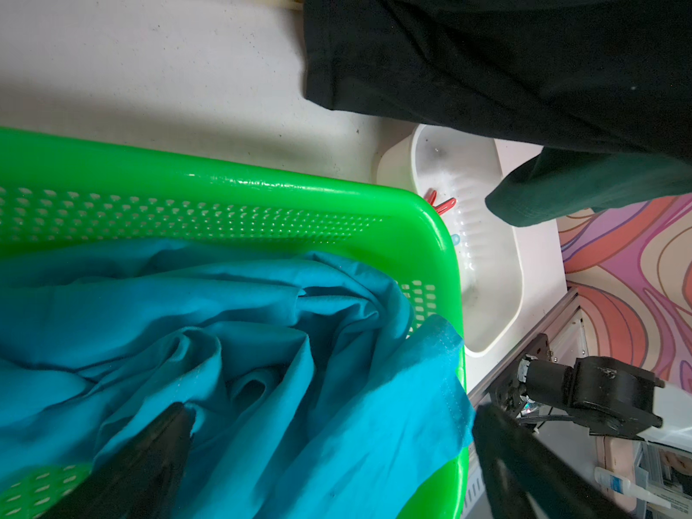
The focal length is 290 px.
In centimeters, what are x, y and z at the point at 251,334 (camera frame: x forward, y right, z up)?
(16.8, -5.6, -4.1)

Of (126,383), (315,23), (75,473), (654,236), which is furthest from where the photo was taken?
(654,236)

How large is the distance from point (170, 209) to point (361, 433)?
0.15 m

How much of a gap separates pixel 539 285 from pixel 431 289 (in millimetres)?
435

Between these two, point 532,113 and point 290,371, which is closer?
point 290,371

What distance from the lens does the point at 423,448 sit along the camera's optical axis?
217 mm

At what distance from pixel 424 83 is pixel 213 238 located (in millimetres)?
205

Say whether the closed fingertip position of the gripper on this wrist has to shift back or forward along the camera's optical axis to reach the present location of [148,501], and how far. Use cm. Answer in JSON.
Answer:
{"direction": "back", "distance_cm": 1.8}

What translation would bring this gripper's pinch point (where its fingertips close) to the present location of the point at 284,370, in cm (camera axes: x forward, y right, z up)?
(7.2, -3.0, -1.1)

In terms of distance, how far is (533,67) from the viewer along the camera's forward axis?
0.675ft

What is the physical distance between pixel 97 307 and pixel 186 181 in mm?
71

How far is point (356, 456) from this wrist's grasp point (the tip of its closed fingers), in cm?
9.0

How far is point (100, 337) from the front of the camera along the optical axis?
0.13m

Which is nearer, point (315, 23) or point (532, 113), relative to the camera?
point (532, 113)

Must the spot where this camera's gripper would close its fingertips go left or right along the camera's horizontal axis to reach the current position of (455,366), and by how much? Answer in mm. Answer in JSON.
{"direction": "right", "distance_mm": 86}

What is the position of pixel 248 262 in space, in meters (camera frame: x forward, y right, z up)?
(0.185, -0.064, -0.002)

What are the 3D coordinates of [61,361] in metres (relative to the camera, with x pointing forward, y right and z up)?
(0.123, -0.128, -0.043)

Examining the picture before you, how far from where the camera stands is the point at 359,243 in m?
0.27

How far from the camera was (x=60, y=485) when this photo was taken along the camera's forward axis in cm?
16.1

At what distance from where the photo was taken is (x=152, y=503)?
0.08 m

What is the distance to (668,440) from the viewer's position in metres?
0.37

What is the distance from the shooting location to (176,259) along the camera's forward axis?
0.588 feet

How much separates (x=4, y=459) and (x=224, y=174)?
14.1cm

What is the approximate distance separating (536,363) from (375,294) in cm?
40.4

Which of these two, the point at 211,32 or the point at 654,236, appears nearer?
the point at 211,32

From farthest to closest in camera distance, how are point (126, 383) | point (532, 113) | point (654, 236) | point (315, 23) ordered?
point (654, 236), point (315, 23), point (532, 113), point (126, 383)

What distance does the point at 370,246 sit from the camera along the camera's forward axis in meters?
0.27
